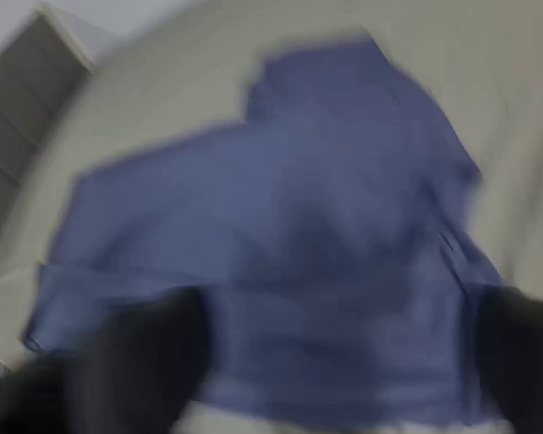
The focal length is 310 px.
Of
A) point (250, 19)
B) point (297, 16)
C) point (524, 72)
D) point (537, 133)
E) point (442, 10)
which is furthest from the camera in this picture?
point (250, 19)

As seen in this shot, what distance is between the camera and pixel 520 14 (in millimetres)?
279

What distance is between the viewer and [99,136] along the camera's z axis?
0.585m

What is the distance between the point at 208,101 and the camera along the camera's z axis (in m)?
0.457

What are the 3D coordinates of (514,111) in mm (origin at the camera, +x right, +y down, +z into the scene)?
(253, -103, 245)

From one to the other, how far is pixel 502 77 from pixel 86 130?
79.7cm

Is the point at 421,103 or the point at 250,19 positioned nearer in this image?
the point at 421,103

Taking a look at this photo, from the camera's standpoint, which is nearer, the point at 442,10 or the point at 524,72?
the point at 524,72

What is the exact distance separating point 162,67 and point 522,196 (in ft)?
2.202

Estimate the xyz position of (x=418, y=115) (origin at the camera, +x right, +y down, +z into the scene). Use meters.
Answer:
(0.154, -0.105, 0.290)

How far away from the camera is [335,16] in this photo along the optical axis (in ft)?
1.400

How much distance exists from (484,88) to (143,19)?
113.6 cm

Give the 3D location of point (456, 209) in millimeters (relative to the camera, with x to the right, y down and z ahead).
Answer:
(159, -2, 239)

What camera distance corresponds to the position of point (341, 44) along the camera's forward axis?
0.385 m

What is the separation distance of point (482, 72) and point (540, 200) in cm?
17.5

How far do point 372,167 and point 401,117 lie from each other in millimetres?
69

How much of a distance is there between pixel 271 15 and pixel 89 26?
3.497ft

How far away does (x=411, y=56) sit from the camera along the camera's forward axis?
32.9 centimetres

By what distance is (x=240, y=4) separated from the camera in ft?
1.959

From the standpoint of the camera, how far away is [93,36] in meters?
1.106

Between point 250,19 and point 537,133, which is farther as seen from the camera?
point 250,19

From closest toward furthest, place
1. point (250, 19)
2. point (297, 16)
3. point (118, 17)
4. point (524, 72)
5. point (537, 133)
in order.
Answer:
point (537, 133) < point (524, 72) < point (297, 16) < point (250, 19) < point (118, 17)

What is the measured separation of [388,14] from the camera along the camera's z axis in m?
0.380
